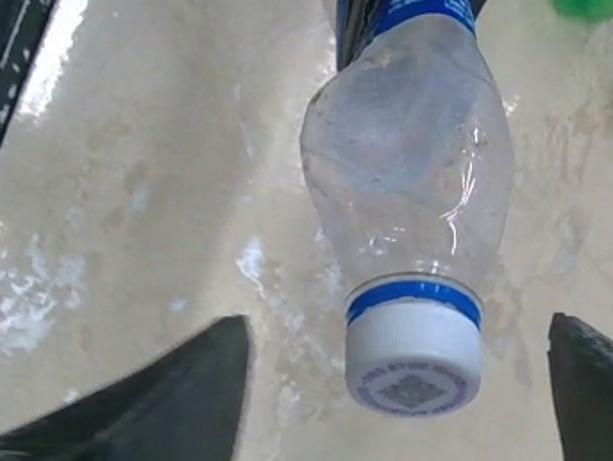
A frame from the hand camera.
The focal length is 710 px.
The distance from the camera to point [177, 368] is 11 centimeters.
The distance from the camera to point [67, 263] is 38 centimeters.
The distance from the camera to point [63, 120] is 39 centimeters.
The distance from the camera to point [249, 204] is 41 centimeters.
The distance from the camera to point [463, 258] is 16 centimeters.
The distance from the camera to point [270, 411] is 40 centimeters.
